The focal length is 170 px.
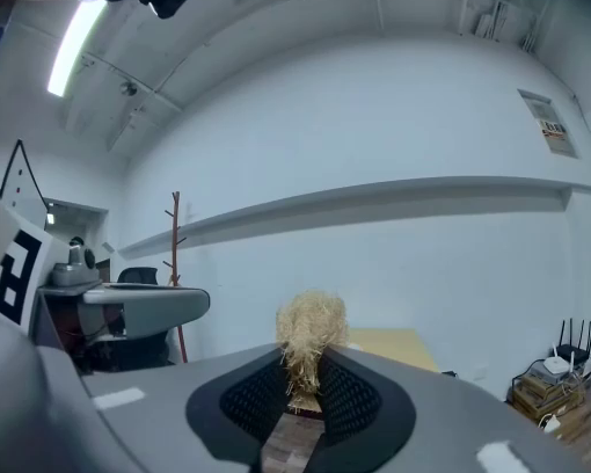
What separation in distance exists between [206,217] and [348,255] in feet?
3.244

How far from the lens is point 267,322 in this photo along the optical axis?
41.78 inches

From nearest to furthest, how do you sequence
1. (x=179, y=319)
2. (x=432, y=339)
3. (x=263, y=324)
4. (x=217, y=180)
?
(x=179, y=319), (x=432, y=339), (x=263, y=324), (x=217, y=180)

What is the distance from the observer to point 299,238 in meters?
1.056

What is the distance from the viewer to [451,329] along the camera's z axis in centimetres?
64.2

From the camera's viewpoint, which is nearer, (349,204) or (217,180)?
(349,204)

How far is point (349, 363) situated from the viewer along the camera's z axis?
0.068 metres

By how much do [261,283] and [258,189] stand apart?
0.595 metres

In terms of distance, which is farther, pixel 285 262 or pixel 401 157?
pixel 285 262

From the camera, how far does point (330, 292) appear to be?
3.074 feet

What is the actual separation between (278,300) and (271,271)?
19.0 cm

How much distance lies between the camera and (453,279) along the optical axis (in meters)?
0.687

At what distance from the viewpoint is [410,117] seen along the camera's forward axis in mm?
750

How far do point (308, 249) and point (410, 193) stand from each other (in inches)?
26.00

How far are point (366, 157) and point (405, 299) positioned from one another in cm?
76.3

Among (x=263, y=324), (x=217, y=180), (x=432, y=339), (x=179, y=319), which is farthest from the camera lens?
(x=217, y=180)

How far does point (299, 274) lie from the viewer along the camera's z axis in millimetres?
1023

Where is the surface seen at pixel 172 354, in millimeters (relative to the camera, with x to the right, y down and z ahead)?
(-1359, 1218, 1417)

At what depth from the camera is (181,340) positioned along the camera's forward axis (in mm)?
1016

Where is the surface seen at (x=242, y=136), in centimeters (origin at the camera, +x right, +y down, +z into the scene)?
(-38.3, -73.1, 118.1)

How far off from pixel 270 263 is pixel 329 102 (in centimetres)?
108.5

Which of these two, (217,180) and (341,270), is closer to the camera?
(341,270)

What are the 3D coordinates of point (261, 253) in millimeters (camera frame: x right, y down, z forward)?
(-228, 109, 1146)
